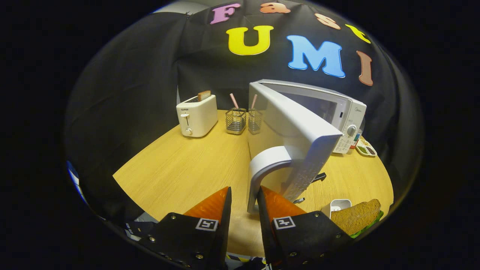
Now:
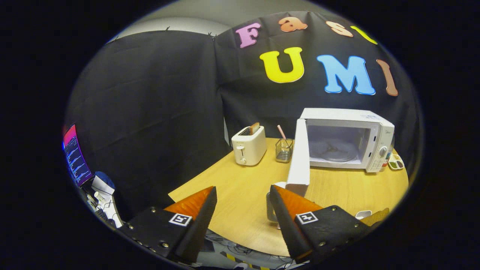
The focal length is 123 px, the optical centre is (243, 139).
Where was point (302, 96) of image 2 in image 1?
[263, 69]
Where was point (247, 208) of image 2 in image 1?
[190, 186]
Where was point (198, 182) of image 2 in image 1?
[142, 158]
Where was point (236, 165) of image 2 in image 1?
[182, 137]
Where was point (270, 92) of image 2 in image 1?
[228, 64]
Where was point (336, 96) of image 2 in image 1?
[299, 73]
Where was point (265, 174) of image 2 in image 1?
[213, 147]
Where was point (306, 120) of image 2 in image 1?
[261, 84]
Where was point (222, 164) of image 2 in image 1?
[168, 137]
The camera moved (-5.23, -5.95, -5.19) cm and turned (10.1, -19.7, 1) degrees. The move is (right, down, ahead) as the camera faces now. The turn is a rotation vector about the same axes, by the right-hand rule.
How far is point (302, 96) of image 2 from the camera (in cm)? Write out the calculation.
In image 1: (263, 69)
Lens distortion: too large to triangulate
Depth ≈ 66.7 cm
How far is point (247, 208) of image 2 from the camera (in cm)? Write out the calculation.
In image 1: (190, 186)
Lens distortion: too large to triangulate
Depth ≈ 33.8 cm
